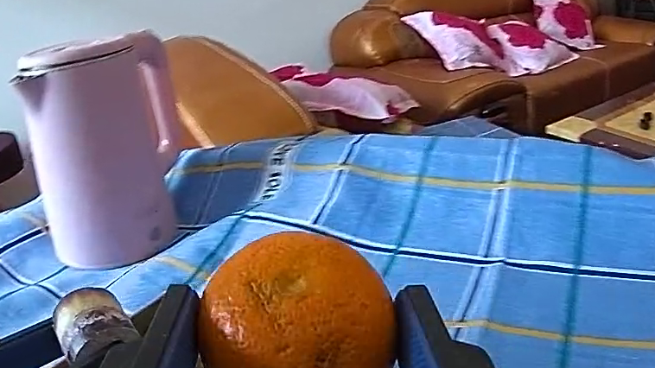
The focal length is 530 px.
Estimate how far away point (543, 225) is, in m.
0.410
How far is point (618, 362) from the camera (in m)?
0.277
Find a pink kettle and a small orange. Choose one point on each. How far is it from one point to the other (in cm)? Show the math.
Pink kettle: at (97, 101), depth ≈ 45.7 cm
Small orange: at (298, 327), depth ≈ 10.2 cm
Offset across the image ≈ 19.9 cm
Depth offset = 45.7 − 10.2 = 35.5 cm
Distance = √(offset across the image² + depth offset²) = √(19.9² + 35.5²) = 40.7 cm
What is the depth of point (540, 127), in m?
2.136
